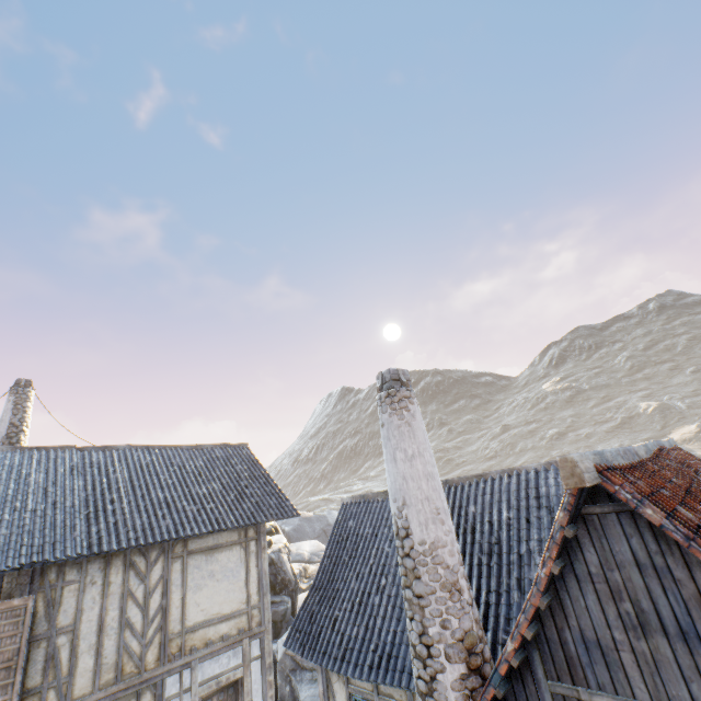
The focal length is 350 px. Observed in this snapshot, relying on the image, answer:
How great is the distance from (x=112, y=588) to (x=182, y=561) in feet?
5.24

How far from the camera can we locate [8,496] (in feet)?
28.0

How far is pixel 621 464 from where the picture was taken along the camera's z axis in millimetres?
4648

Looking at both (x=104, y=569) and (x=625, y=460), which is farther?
(x=104, y=569)

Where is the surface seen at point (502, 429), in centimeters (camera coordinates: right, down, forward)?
(2981, 1560, 6888)

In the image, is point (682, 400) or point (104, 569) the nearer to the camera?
point (104, 569)

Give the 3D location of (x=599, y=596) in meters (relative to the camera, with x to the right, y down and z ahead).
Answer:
(2.76, 2.73, 3.89)

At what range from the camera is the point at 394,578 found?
7621 mm

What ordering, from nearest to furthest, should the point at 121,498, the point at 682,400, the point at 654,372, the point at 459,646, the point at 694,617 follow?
1. the point at 694,617
2. the point at 459,646
3. the point at 121,498
4. the point at 682,400
5. the point at 654,372

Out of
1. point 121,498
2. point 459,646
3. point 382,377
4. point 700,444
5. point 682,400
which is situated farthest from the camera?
point 682,400

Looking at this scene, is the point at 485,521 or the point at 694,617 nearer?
the point at 694,617

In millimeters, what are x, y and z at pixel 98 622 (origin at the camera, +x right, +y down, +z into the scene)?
(-5746, 6194, 7977)

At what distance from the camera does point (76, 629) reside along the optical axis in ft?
25.2

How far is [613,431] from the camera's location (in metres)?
50.5

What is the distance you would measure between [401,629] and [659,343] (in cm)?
9784

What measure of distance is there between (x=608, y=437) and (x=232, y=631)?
182ft

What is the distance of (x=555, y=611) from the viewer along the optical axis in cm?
416

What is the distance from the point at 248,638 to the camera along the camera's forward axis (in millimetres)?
9766

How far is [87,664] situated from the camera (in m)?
7.62

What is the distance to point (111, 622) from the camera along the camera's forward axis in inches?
320

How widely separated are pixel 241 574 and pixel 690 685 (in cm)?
1012

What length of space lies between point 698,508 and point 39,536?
11971mm

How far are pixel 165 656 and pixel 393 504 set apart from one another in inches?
302
